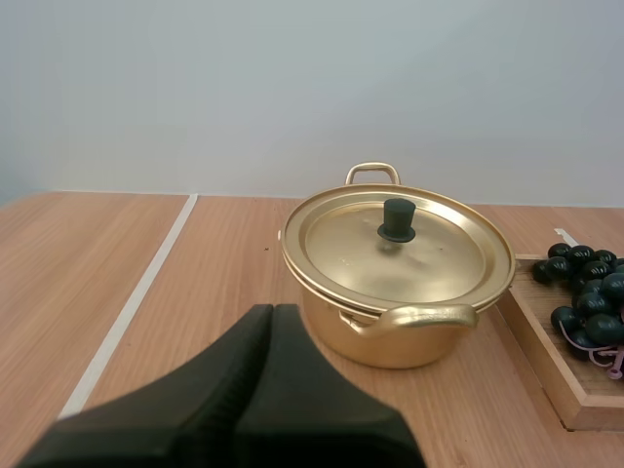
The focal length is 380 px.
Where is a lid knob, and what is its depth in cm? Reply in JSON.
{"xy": [397, 218], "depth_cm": 27.3}
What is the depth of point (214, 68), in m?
0.41
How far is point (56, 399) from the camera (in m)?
0.24
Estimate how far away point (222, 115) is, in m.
0.44
